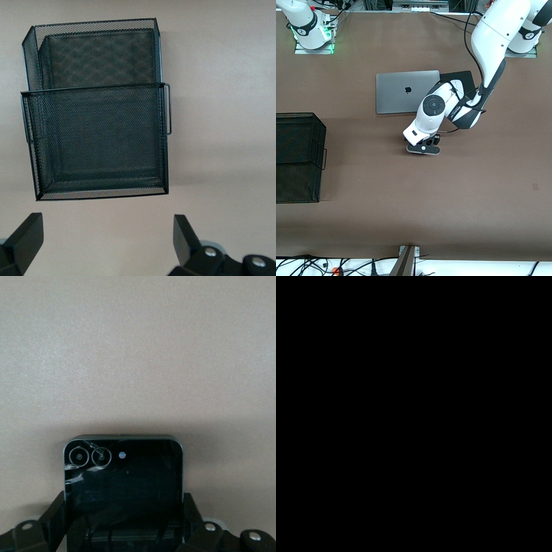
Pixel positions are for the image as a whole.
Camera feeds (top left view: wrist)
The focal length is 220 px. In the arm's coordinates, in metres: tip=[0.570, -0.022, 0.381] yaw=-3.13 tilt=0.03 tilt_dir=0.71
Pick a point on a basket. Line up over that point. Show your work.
Basket: pixel (95, 115)
Going straight down, the gripper lands at: (122, 142)
Gap right in the picture ~ -0.063 m
Gap up in the picture ~ 0.068 m
Picture right, in the arm's axes = (cos(yaw), sin(yaw)) = (cos(-3.13), sin(-3.13)) = (-1.000, -0.012)
Picture up, in the arm's axes = (-sin(yaw), cos(yaw)) = (0.012, -1.000)
Move = gap right * picture right + gap up * picture up = -0.063 * (-1.000, -0.012) + 0.068 * (0.012, -1.000) = (0.064, -0.067) m
Goal = tip + move = (0.570, -0.022) + (0.064, -0.067) = (0.634, -0.089) m
Distance to move = sqrt(0.064**2 + (-0.067)**2) = 0.093 m
Lined up already (within 0.02 m)? 0.093 >= 0.02, so no
